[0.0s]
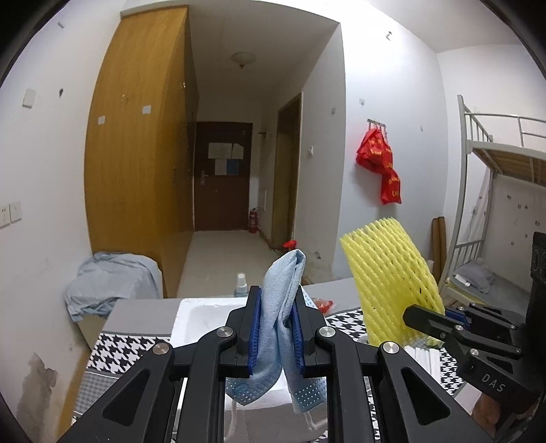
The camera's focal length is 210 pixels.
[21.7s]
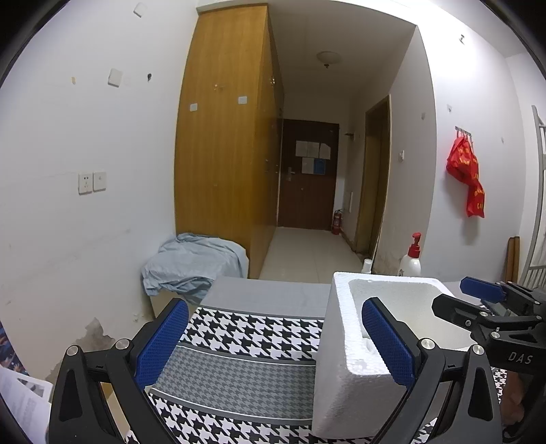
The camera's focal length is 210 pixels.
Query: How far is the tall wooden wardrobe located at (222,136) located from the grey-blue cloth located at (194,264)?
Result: Around 84.9 cm.
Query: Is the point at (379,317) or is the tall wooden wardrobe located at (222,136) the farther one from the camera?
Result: It would be the tall wooden wardrobe located at (222,136).
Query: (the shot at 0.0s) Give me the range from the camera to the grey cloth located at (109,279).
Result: 92.8 cm from the camera.
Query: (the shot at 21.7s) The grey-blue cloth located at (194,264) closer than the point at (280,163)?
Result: Yes.
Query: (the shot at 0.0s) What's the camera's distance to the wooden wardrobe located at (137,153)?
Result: Looks like 106.1 cm.
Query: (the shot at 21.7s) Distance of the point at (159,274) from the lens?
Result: Depth: 104.2 cm.
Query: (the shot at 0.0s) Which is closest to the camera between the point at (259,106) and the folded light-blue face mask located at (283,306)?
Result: It looks like the folded light-blue face mask located at (283,306) is nearer.
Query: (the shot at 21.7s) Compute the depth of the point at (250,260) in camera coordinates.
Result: The camera is 152.9 cm from the point at (250,260).
